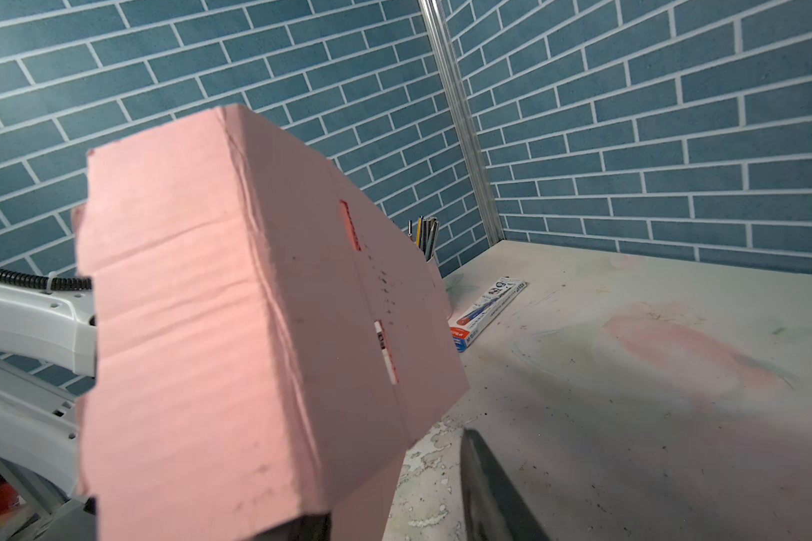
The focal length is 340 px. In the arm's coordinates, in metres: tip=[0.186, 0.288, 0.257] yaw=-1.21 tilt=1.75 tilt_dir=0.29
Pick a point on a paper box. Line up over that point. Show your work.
Paper box: at (249, 419)
Where the gripper would land: below the picture
Gap right in the picture ≈ -0.016 m
Gap up in the picture ≈ -0.021 m (as if seen from straight overhead; perspective puts the point's pixel above the landing spot)
Picture right, in the arm's axes = (cos(yaw), sin(yaw)) = (cos(-1.21), sin(-1.21)) = (0.353, -0.936)
Picture up, in the arm's axes = (-sin(yaw), cos(yaw)) = (0.936, 0.353)
Move = gap right × picture right + gap up × picture up = -0.016 × (0.353, -0.936) + (-0.021) × (0.936, 0.353) = (-0.025, 0.008) m
Target = tip + move = (0.186, 0.288) + (-0.025, 0.008) = (0.161, 0.296) m
Distance to move = √((-0.025)² + 0.008²) = 0.026 m
Lined up already (within 0.02 m)? 0.026 ≥ 0.02, so no
